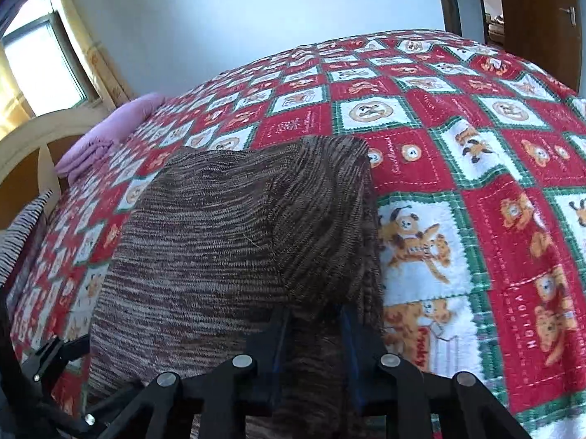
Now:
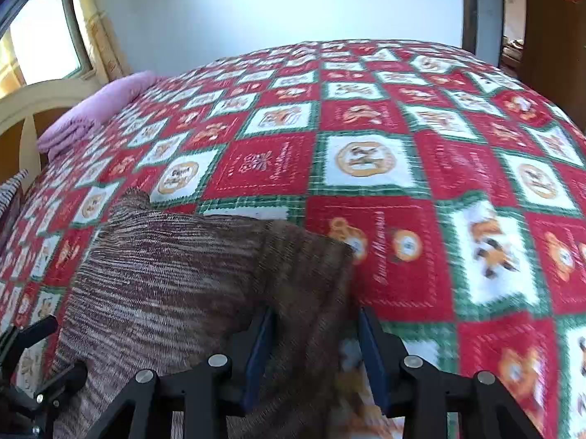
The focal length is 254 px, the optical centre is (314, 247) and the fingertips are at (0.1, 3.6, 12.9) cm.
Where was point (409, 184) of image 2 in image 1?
[406, 120]
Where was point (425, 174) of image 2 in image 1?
[416, 115]
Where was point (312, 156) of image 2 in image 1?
[331, 115]
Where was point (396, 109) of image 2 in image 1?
[389, 80]
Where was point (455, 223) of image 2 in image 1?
[444, 138]
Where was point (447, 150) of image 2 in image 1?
[432, 98]
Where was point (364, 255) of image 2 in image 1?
[382, 160]
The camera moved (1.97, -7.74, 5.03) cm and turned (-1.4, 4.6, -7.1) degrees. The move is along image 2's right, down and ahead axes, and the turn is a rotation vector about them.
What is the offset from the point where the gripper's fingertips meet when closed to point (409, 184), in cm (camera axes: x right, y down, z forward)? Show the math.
Same point in image 1: (406, 120)
Lens distortion: too large to triangulate
Estimated depth ≈ 18.5 cm
Right of the camera ≈ 7.5 cm
Down from the camera ≈ -5.0 cm
From the fingertips = (right, down, depth) - fingertips = (7.5, -5.0, 18.5) - (0.1, 3.6, 12.9) = (7.4, -8.6, 5.6) cm
Between the fingers? no
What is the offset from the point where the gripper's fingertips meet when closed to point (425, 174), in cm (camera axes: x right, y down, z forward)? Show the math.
Same point in image 1: (416, 115)
Lens distortion: too large to triangulate
Estimated depth ≈ 19.0 cm
Right of the camera ≈ 9.1 cm
Down from the camera ≈ -6.0 cm
From the fingertips = (right, down, depth) - fingertips = (9.1, -6.0, 19.0) - (0.1, 3.6, 12.9) = (9.0, -9.6, 6.1) cm
Between the fingers? no
